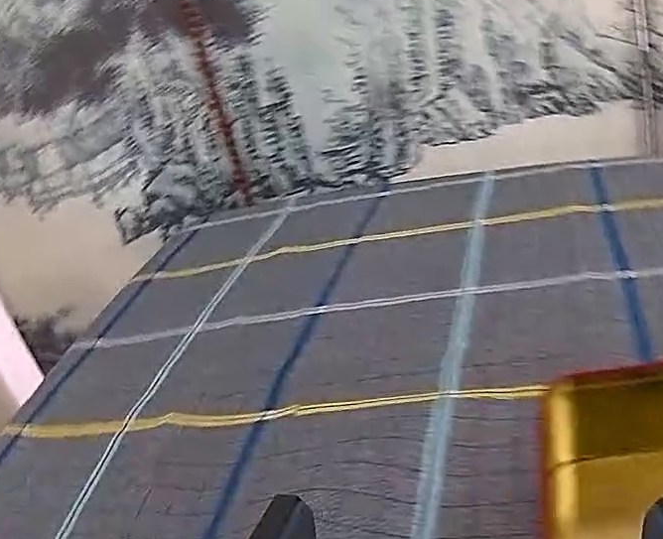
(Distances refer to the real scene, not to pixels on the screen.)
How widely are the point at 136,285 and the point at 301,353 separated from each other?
0.271 meters

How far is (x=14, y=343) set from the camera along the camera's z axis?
0.953 metres

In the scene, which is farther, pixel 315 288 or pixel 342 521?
pixel 315 288

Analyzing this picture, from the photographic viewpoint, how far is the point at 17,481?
1.154 feet

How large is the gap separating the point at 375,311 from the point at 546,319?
11.5cm

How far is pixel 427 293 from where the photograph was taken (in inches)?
15.94

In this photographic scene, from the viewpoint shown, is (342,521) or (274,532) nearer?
(274,532)

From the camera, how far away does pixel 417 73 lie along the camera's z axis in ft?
2.186

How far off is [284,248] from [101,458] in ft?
0.863

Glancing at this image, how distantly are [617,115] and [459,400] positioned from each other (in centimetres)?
49.8

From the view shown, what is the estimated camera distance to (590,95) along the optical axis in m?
0.639

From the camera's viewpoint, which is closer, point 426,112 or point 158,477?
point 158,477

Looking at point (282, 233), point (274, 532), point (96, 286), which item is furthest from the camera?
point (96, 286)

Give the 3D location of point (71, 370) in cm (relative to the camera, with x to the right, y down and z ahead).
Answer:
(-21.7, 7.5, 46.7)

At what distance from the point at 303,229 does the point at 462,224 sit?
159 mm

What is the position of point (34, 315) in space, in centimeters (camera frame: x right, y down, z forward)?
(-49.3, 5.8, 91.9)

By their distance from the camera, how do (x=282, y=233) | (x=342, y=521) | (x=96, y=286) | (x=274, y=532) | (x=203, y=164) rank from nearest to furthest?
(x=274, y=532) → (x=342, y=521) → (x=282, y=233) → (x=203, y=164) → (x=96, y=286)

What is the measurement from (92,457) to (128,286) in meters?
0.264

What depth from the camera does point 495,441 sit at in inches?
10.38

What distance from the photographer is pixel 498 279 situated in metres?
0.394

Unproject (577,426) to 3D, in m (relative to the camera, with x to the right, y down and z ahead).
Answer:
(0.096, 0.062, 0.222)

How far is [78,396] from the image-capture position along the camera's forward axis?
0.425 meters

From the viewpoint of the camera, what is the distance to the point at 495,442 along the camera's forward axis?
0.860ft
